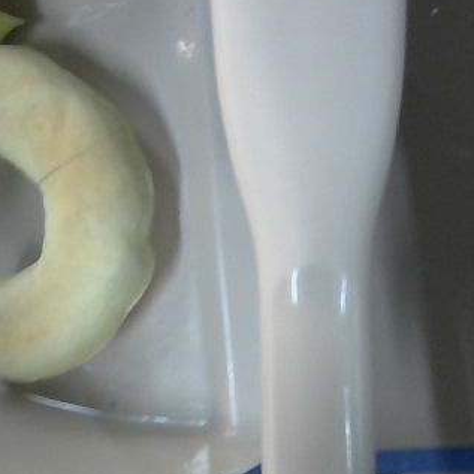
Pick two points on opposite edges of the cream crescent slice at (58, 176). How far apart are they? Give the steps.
Actual span: about 10.0 cm
Edge pixels: (55, 374), (61, 69)
Span in pixels = sqrt((61 - 55)^2 + (374 - 69)^2) = 305 px
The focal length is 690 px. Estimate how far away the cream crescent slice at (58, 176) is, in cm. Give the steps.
Distance = focal length * actual span / span in pixels = 690 * 10.0 / 305 = 22.6 cm
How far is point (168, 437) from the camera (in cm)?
24.1
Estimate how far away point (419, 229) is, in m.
0.23
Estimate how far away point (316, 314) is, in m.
0.14
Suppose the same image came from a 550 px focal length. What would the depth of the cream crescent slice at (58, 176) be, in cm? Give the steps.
Distance = focal length * actual span / span in pixels = 550 * 10.0 / 305 = 18.0 cm
